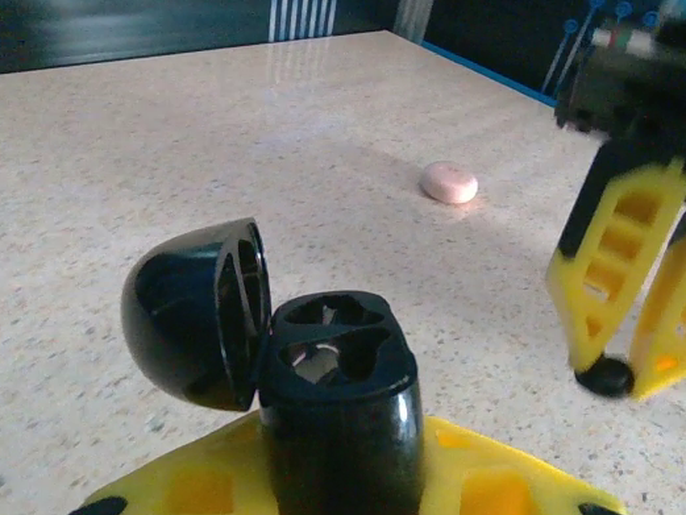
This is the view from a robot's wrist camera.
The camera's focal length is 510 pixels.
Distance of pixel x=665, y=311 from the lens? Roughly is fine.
15 cm

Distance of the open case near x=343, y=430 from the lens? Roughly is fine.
6 cm

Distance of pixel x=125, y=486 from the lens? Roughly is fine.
6 cm

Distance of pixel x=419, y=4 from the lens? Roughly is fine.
83 cm

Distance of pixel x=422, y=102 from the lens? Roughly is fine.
62 cm

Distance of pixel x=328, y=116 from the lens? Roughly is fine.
54 cm

